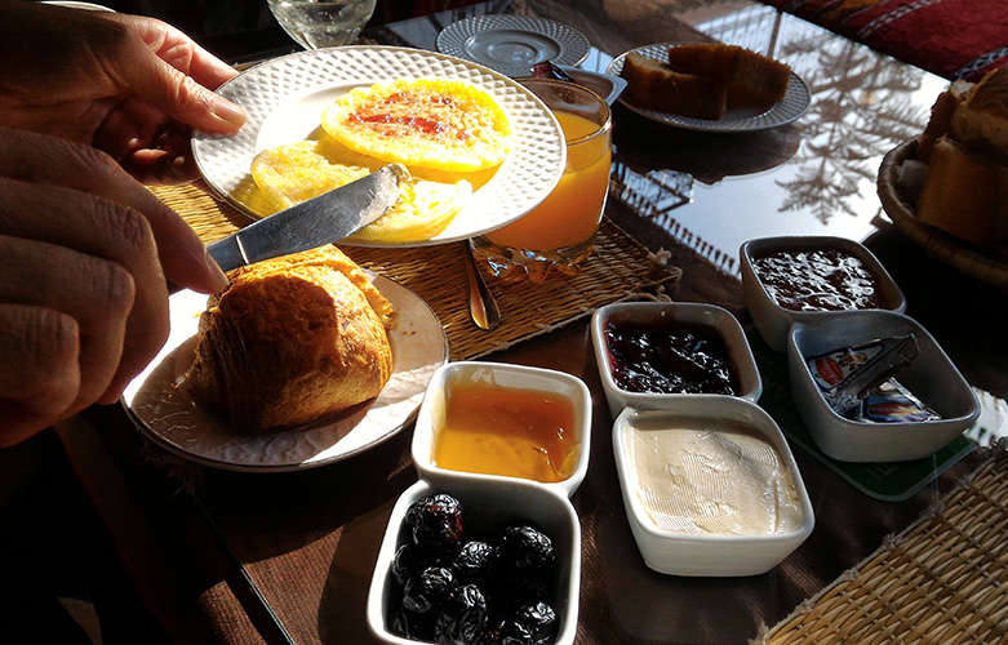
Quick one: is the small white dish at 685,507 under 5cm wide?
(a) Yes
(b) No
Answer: b
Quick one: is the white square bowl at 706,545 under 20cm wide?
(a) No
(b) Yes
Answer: b
